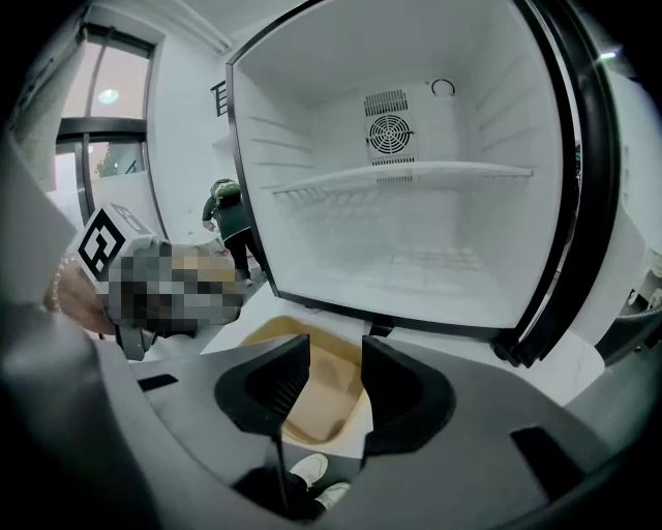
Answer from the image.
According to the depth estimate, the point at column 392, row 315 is 7.6 inches from the camera.
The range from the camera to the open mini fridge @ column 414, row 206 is 11.8 inches.
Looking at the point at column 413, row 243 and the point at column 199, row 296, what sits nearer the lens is the point at column 199, row 296.
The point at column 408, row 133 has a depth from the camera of 9.2 inches.
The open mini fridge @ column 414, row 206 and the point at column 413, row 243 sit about 3.2 inches from each other.
